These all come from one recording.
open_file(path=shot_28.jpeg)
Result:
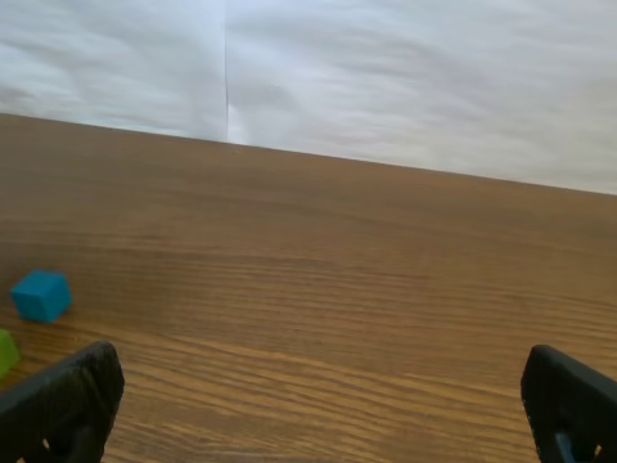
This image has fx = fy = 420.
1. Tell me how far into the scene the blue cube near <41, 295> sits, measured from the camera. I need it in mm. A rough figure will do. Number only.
317
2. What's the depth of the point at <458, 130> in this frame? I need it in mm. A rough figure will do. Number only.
582
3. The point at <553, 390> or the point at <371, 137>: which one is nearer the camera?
point at <553, 390>
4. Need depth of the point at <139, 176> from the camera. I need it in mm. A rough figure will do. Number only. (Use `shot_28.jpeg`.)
540
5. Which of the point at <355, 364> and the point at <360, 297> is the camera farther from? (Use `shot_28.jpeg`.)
point at <360, 297>
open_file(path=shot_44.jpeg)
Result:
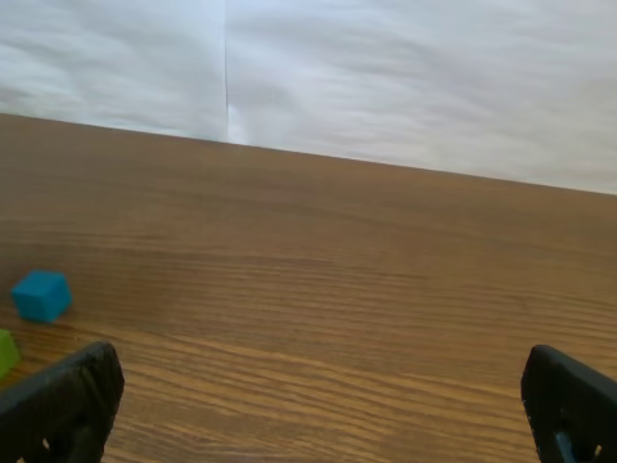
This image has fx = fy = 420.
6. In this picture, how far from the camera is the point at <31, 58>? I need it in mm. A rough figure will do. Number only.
636
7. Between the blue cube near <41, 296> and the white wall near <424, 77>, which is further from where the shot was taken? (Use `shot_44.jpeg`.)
white wall
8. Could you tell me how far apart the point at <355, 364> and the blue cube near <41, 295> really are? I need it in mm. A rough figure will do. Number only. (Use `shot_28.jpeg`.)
239
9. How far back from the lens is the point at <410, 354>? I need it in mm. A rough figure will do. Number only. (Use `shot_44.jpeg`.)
321
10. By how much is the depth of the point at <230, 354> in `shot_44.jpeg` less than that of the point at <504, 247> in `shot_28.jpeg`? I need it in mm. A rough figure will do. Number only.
146
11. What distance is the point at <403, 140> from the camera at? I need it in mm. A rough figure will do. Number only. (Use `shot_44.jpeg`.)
604
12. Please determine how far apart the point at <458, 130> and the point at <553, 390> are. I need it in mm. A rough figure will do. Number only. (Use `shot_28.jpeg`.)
551
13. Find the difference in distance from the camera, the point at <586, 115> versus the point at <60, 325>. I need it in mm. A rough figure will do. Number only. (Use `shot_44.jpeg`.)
214
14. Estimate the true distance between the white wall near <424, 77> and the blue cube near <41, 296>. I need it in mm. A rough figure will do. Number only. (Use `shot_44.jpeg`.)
493
